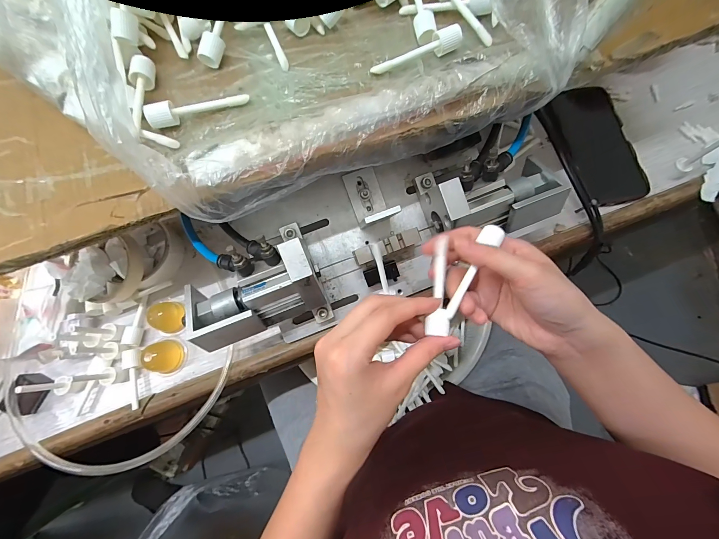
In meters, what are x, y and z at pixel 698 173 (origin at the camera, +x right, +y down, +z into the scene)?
(0.443, -0.125, 0.408)

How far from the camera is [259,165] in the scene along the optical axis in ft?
0.761

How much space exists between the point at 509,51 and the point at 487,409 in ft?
1.198

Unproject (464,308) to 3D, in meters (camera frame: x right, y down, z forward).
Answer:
(0.079, 0.029, 0.235)

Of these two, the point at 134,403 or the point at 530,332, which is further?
the point at 134,403

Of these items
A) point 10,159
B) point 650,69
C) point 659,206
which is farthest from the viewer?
point 650,69

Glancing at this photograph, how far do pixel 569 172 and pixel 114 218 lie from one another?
1.546ft

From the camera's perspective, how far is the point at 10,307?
1.158ft

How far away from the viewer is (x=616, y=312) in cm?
113.5

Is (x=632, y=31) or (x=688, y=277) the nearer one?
(x=632, y=31)

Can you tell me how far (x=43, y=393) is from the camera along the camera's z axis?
0.353 metres

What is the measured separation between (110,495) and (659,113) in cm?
164.3

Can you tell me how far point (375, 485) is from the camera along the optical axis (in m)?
0.262

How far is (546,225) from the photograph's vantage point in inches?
15.32

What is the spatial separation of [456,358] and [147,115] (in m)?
0.519

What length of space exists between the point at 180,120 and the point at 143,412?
30.8 centimetres

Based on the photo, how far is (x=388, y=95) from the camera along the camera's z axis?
0.252 meters

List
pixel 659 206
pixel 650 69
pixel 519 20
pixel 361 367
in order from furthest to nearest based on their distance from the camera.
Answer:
pixel 650 69, pixel 659 206, pixel 519 20, pixel 361 367

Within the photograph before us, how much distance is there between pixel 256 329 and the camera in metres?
0.298

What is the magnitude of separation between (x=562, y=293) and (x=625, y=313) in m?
1.258

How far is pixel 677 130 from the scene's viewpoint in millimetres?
428

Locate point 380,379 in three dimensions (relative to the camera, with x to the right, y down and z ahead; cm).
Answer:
(1.4, 7.3, 20.8)

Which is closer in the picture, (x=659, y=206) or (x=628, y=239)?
(x=659, y=206)
